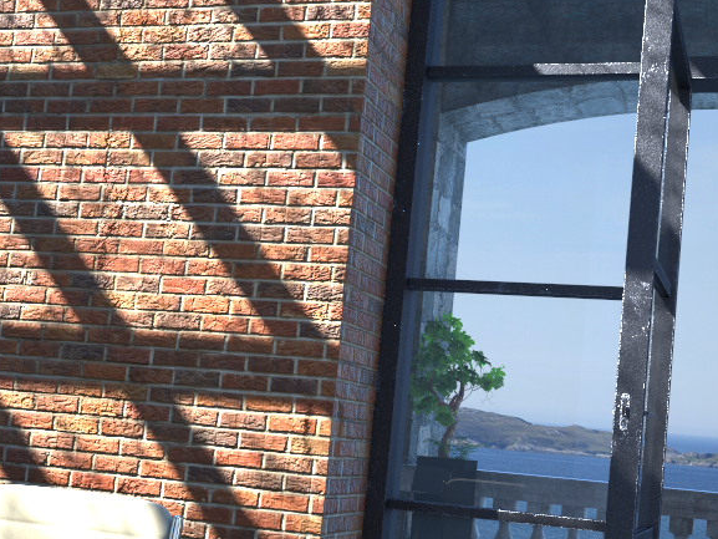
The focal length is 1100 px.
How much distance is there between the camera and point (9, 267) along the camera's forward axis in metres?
4.29

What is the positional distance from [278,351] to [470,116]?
1193 mm

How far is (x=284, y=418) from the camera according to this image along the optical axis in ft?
12.4

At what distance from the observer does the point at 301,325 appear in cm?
382

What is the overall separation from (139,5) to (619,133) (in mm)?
1840

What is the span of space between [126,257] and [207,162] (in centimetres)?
46

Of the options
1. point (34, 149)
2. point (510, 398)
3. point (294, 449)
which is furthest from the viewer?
point (34, 149)

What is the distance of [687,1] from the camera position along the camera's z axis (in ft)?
13.2

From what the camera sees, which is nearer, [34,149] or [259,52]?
[259,52]

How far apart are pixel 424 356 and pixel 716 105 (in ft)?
14.4

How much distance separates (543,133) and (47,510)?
243cm

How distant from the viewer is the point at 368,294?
158 inches

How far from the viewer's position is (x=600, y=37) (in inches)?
162

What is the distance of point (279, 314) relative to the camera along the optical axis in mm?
3856

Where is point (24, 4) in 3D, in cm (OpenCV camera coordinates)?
(-128, -101, 447)

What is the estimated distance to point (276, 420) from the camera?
3.79 m

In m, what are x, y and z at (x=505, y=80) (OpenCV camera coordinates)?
(0.56, -0.71, 4.22)

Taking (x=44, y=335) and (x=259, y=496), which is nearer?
(x=259, y=496)

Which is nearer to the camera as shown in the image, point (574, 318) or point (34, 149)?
point (574, 318)

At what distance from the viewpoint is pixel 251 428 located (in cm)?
382

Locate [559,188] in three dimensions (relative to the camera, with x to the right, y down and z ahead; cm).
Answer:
(74, -30, 407)

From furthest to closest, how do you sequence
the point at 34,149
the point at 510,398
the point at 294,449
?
the point at 34,149
the point at 510,398
the point at 294,449

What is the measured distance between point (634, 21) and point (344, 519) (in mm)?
2098
